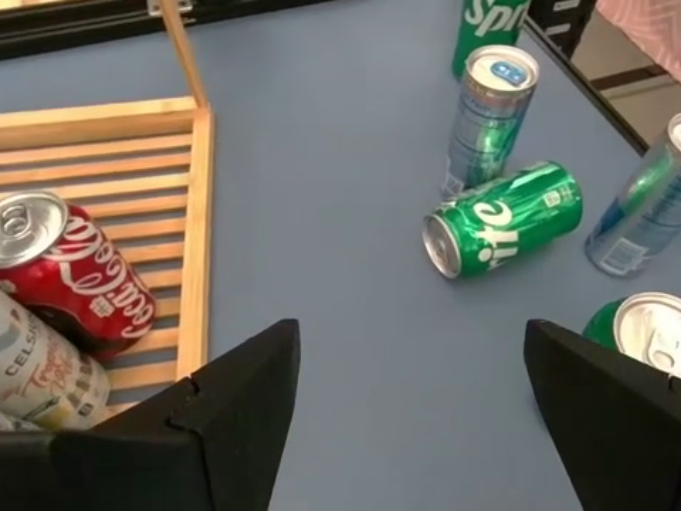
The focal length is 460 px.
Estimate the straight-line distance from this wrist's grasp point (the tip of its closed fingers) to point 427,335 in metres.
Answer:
0.260

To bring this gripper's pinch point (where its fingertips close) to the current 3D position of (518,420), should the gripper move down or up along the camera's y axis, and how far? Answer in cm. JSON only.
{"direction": "down", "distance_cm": 9.9}

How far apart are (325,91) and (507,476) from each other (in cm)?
42.9

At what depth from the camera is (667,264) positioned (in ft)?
1.270

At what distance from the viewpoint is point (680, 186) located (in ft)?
0.939

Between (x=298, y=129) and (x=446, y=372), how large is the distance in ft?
0.976

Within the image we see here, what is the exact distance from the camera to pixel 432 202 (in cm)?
43.4

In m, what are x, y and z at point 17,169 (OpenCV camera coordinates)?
(-0.321, -0.085, 0.475)

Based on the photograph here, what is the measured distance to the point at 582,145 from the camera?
0.470 m

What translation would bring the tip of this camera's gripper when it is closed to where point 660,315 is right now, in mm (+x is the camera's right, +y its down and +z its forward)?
(149, 11, 117)

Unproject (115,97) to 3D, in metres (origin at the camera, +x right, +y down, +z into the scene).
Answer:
(-0.253, -0.179, 0.534)

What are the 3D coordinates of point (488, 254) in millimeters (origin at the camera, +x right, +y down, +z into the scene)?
(112, -1, 341)

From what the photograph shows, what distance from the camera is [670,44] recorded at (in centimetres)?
204.4

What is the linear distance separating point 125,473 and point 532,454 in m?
0.325

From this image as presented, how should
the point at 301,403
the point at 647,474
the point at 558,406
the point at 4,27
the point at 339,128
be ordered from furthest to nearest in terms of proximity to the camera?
the point at 4,27 > the point at 339,128 > the point at 301,403 > the point at 558,406 > the point at 647,474

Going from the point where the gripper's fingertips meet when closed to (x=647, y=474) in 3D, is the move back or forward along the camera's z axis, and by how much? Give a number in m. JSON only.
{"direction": "back", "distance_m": 0.045}

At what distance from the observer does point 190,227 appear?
405 mm

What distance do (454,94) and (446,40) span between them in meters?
0.109

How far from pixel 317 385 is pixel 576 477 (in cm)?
27.1

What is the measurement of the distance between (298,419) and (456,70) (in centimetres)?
42.2

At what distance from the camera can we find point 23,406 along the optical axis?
0.268 m

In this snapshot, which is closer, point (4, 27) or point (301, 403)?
point (301, 403)

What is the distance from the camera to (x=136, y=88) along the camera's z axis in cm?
54.2

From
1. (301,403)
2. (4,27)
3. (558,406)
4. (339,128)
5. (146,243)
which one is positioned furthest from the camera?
(4,27)

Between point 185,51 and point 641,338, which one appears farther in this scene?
point 185,51

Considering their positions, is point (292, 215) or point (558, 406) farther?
point (292, 215)

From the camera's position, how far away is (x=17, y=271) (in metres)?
0.261
